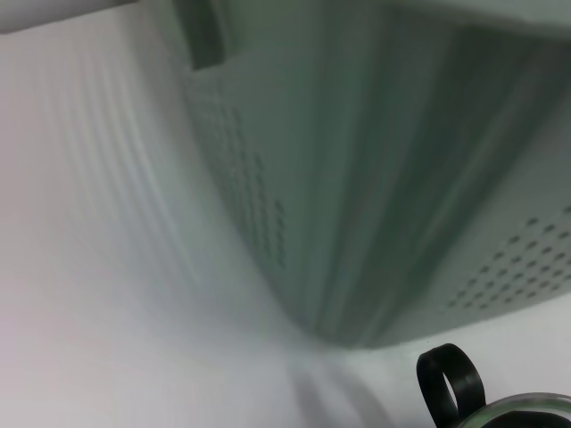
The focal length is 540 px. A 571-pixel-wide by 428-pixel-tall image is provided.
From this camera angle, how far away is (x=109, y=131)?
277 millimetres

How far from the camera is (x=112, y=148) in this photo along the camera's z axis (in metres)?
0.272

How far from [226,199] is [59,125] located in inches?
3.84

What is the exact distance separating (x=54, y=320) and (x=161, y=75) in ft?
0.460

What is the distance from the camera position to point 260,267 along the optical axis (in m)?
0.243

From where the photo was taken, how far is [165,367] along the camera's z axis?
8.80 inches

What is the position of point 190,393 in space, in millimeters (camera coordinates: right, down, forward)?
(-36, 71, 219)

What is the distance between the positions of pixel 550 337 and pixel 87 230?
210mm

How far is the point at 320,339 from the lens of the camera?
0.230 meters

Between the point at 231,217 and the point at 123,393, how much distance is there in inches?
3.47

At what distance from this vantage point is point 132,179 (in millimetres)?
264

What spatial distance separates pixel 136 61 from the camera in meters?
0.299

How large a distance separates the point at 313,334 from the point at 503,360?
3.18 inches

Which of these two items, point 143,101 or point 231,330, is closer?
point 231,330

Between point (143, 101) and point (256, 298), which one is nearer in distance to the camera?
point (256, 298)

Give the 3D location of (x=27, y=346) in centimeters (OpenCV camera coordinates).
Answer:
(-10.3, 5.3, 22.5)

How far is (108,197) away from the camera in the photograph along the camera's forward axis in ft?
0.851

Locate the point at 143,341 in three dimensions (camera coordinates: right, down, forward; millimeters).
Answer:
(-57, 52, 228)

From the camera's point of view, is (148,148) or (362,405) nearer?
(362,405)

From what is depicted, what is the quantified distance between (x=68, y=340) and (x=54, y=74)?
0.482 feet

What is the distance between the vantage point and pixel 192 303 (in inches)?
9.31
